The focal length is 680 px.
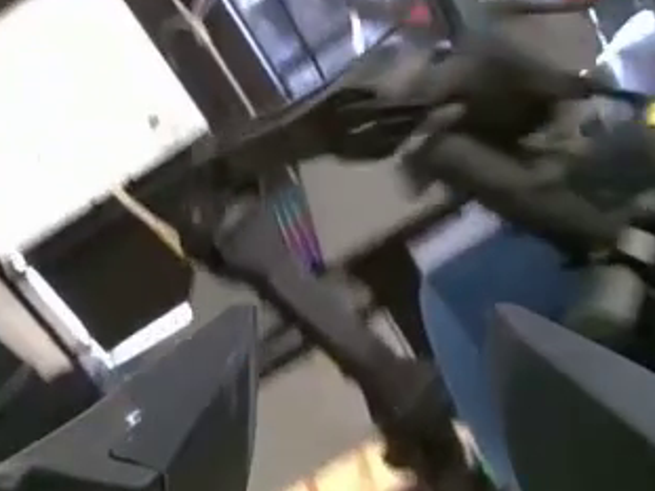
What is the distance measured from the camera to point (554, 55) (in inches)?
14.09

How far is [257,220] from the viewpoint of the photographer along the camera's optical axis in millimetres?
618

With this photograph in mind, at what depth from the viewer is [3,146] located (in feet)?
10.82

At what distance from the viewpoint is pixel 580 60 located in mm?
367

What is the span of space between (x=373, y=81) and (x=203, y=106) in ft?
10.57

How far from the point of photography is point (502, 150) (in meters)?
0.40

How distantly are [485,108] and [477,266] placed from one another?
0.803 feet

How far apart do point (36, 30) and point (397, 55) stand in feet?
10.43

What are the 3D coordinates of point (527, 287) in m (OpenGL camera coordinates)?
(0.178, -0.037, -0.615)

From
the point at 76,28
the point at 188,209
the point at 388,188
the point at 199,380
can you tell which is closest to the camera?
the point at 199,380

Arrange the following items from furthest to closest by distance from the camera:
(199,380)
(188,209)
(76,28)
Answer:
(76,28) > (188,209) > (199,380)

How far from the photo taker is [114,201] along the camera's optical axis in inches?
139.27

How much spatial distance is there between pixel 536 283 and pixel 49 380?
2.25 m

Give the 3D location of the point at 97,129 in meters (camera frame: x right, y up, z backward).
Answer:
(-1.135, 0.574, -3.343)

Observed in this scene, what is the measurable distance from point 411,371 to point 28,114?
3118 millimetres

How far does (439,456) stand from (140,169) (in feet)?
9.96

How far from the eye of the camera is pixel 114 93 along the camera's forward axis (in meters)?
3.29

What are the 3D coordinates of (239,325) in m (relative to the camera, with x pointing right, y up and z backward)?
(-0.012, -0.011, -0.094)

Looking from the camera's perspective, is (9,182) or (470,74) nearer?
(470,74)

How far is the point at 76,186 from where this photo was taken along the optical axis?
3.44m

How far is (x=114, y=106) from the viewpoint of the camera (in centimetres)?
331.3

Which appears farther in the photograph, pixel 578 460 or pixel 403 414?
pixel 403 414
